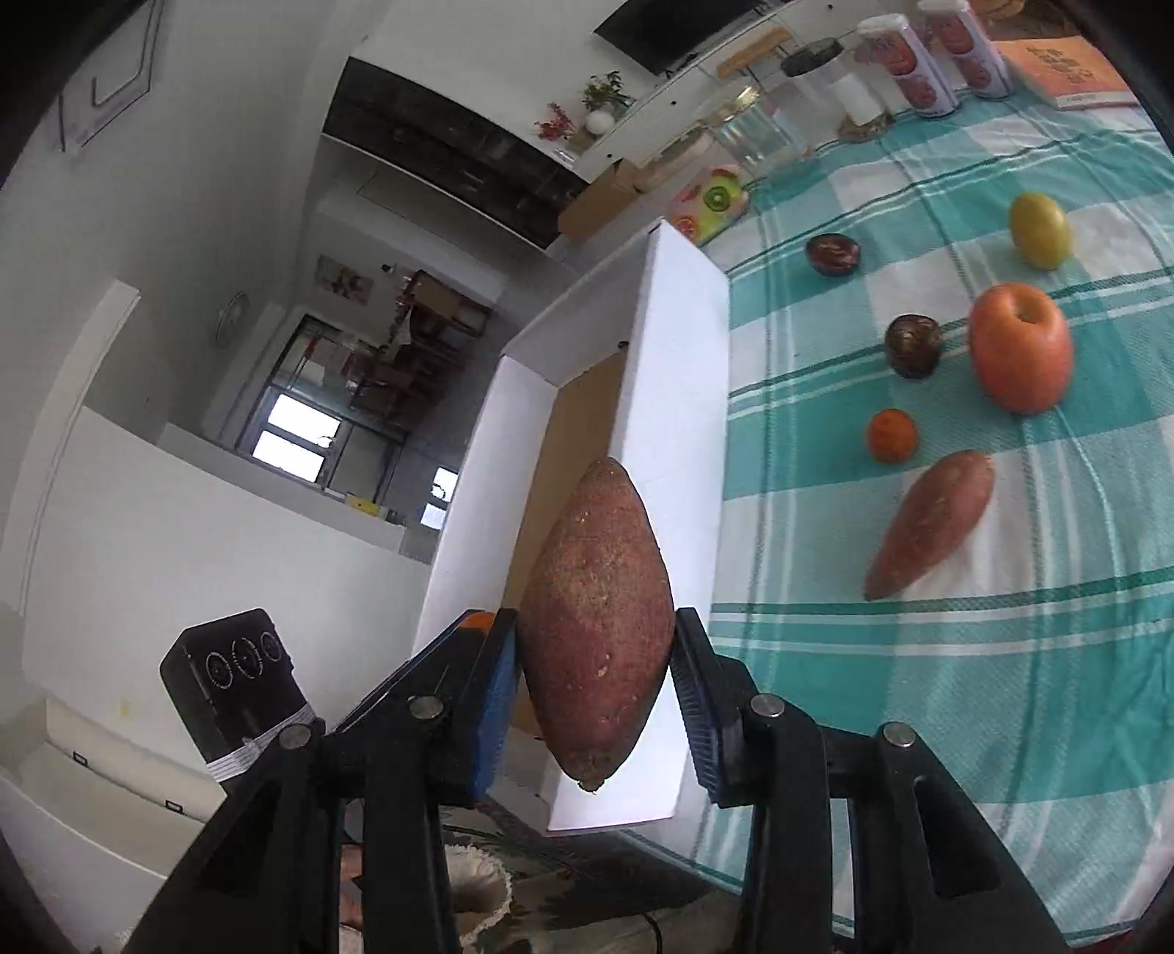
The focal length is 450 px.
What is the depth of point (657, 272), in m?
0.331
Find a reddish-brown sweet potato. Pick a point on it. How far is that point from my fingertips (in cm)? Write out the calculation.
Where the fingertips would meet: pixel (597, 629), depth: about 12.9 cm
Reddish-brown sweet potato: pixel (596, 604), depth: about 9.8 cm
Forward = object depth - fingertip depth = 9.8 - 12.9 = -3.1 cm
Right of the fingertips: about 0.0 cm
Down from the fingertips: about -1.5 cm
Total distance = sqrt(forward^2 + right^2 + down^2) = sqrt((-3.1)^2 + 0.0^2 + (-1.5)^2) = 3.4 cm
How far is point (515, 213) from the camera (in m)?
2.845
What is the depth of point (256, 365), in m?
3.928
